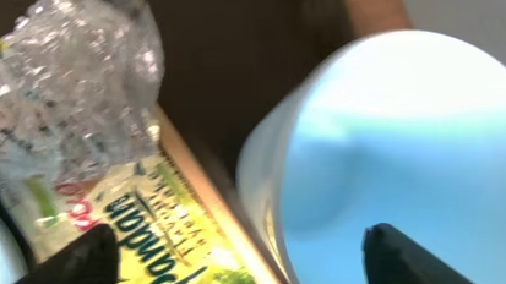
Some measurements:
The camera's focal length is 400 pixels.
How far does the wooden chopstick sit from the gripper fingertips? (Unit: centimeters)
6.2 cm

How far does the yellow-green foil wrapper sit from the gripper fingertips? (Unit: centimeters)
7.3 cm

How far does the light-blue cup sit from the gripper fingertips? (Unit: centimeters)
8.1 cm

